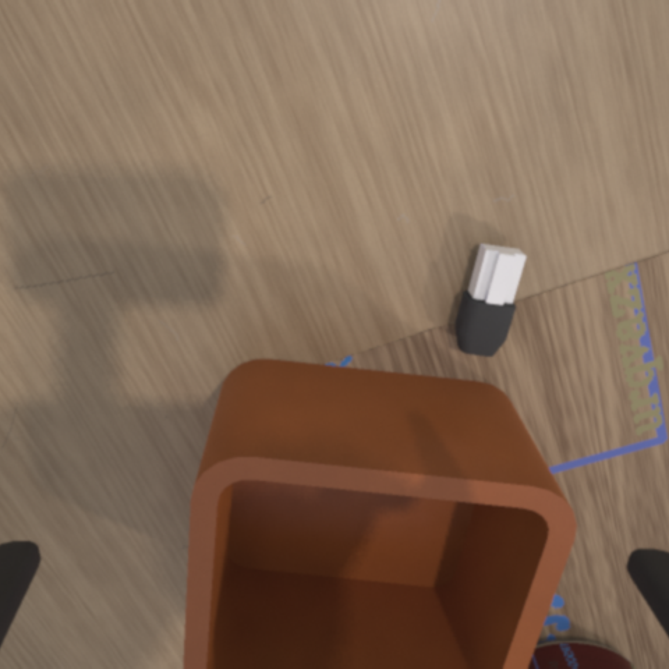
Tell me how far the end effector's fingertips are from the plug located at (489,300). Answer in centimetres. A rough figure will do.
The fingertips are 11 cm from the plug located at (489,300).
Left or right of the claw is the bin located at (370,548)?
Right, judging by the image.
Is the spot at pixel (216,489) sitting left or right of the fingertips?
That's left.
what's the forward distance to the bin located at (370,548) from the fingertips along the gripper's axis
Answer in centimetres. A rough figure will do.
I'd say 11 cm.
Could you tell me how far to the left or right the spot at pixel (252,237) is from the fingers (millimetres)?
17 mm left, approximately.
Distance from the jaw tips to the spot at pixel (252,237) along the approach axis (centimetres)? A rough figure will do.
Close to 12 cm.
